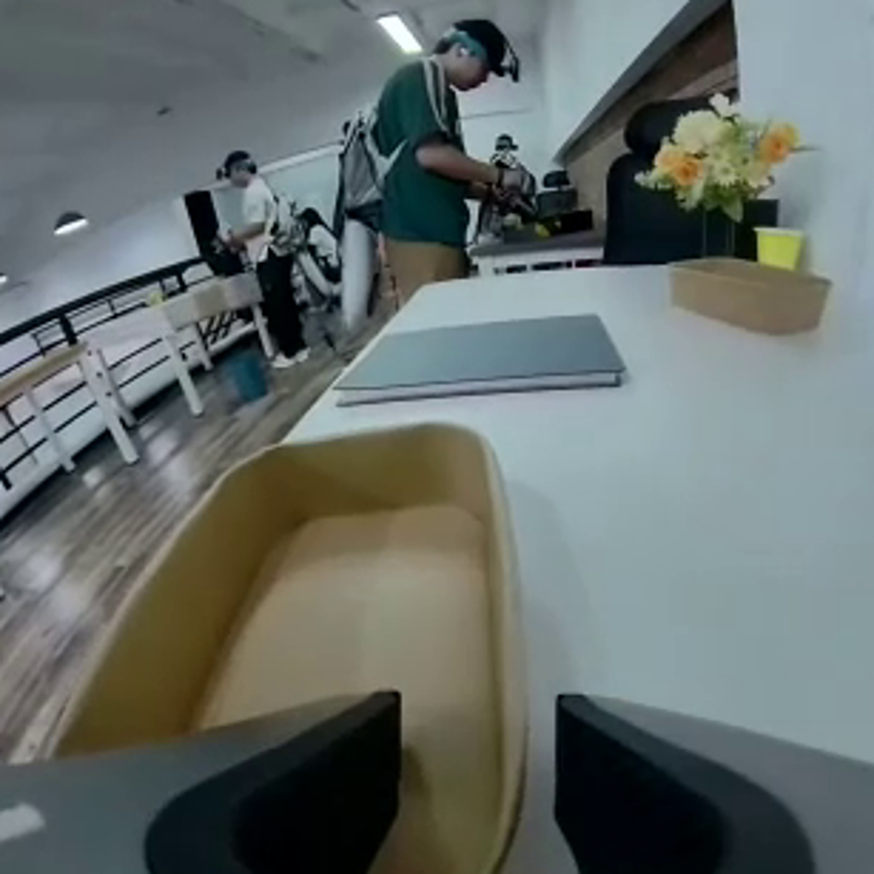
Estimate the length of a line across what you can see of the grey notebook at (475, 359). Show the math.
Physical size ≈ 22.4 cm
Opposite edges: (349, 369), (615, 349)
Size in pixels = √((615 - 349)² + (369 - 349)²) = 267 px
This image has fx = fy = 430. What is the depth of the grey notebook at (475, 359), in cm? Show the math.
Depth = focal length · physical size / size in pixels = 430 · 22.4 / 267 = 36.1 cm
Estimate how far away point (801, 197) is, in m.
0.46
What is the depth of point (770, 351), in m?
0.32
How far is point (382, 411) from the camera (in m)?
0.31
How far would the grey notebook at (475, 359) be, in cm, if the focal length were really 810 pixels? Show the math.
Depth = focal length · physical size / size in pixels = 810 · 22.4 / 267 = 68.0 cm
